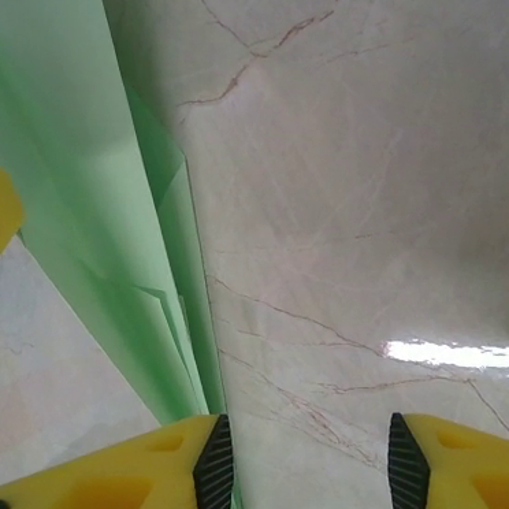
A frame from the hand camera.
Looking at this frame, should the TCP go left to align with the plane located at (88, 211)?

yes

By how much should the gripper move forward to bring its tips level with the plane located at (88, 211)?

Close to 9.6 cm.

